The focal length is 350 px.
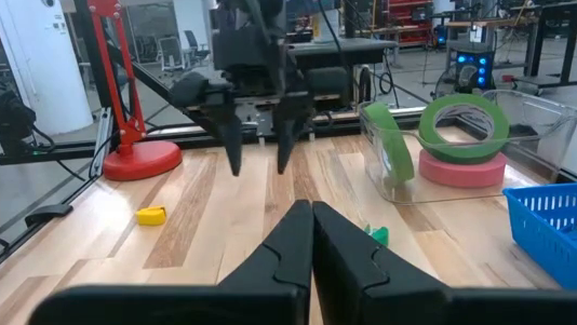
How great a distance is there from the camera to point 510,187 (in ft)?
1.607

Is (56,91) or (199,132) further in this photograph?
(56,91)

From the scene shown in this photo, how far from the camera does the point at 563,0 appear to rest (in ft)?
11.720

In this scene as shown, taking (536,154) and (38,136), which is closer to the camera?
(536,154)

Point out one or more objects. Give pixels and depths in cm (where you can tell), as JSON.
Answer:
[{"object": "green tape roll", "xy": [463, 121]}, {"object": "red-pink roll", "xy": [463, 170], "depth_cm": 49.5}]

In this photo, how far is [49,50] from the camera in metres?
3.106

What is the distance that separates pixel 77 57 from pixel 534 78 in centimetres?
514.6

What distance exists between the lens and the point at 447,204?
1.525 feet

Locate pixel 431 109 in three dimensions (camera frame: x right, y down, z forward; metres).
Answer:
(0.224, -0.083, 0.553)

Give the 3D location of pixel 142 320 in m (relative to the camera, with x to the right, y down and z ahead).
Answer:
(-0.015, 0.016, 0.035)

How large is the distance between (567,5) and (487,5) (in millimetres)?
732

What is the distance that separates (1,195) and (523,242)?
124.80 inches

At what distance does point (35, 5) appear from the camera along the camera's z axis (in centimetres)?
296.7

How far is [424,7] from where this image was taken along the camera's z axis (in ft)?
14.002

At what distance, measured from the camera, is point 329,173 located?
58.8 cm

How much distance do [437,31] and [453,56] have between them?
58.0 centimetres

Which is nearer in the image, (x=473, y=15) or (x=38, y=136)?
(x=38, y=136)

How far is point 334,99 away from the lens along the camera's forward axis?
37.4cm
